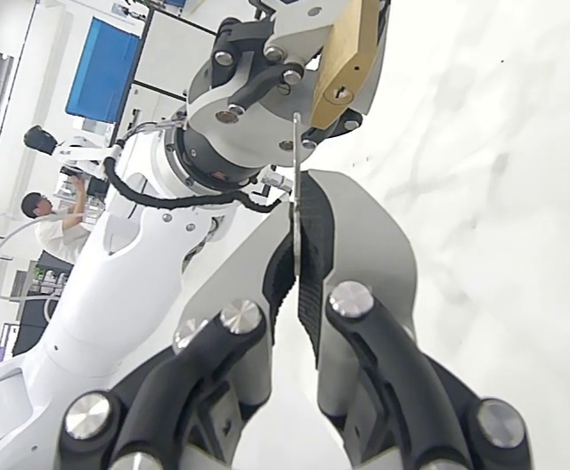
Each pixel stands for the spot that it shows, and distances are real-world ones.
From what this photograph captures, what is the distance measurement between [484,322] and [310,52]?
0.664ft

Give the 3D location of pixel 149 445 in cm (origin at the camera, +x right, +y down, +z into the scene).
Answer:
(-2.3, 3.6, 7.5)

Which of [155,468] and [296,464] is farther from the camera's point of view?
[296,464]

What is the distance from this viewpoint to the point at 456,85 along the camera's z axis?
34.4cm

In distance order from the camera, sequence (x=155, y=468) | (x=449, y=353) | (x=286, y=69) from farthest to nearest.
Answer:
(x=449, y=353) > (x=286, y=69) > (x=155, y=468)

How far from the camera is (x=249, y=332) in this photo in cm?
9.6

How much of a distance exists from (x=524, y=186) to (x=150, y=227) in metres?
0.281

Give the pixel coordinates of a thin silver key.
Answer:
(297, 170)

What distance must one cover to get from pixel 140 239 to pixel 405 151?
24.8 centimetres

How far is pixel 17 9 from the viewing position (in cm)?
582.4

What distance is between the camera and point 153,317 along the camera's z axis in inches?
15.55

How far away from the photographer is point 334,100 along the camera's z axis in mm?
207

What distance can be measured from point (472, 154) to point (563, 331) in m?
0.139

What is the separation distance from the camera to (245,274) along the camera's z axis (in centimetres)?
11.3

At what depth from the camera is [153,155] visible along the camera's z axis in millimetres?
321

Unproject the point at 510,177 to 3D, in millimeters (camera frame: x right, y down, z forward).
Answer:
(152, -39, 284)

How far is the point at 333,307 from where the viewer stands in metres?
0.097

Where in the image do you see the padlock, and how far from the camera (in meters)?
[347,52], 0.190 meters

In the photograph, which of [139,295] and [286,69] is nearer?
[286,69]
